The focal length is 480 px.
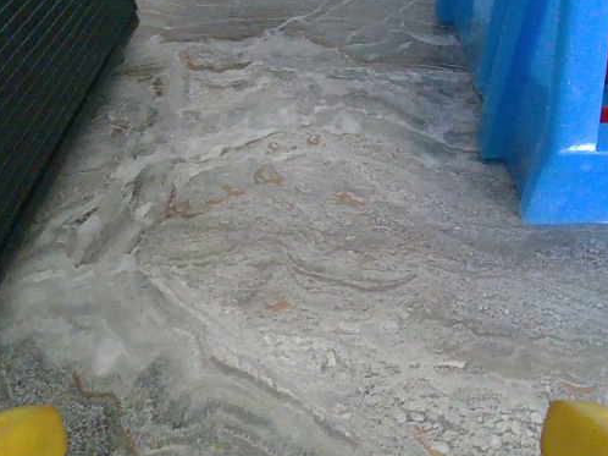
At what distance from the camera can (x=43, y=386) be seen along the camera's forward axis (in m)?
0.17

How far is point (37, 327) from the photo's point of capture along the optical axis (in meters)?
0.18

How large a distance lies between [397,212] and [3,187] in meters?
0.16

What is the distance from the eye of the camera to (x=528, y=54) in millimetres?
181

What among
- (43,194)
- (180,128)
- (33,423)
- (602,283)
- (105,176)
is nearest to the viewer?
(33,423)

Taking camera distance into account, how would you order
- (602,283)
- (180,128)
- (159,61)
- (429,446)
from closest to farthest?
(429,446) → (602,283) → (180,128) → (159,61)

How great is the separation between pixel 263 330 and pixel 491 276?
90mm

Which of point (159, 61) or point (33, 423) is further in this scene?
point (159, 61)

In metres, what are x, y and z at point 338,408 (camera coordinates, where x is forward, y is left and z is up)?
(0.155, -0.011, -0.059)

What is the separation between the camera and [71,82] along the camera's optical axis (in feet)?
0.80

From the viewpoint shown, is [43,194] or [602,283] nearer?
[602,283]

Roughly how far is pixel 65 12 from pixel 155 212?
0.11 metres

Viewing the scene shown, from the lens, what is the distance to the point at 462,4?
0.955 ft

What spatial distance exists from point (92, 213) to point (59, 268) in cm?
3.3

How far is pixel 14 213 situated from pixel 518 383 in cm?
20.3

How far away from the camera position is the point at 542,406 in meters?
0.15

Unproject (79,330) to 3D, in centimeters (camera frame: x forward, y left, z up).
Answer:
(18.3, 8.8, -4.0)

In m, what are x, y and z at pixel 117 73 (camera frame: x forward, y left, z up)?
(0.313, 0.121, 0.100)

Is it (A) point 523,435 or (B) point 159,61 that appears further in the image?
(B) point 159,61

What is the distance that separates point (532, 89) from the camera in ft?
0.60

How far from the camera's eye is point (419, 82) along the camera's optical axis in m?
0.28

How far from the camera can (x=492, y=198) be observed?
0.698 feet

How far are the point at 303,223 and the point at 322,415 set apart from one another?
86 mm
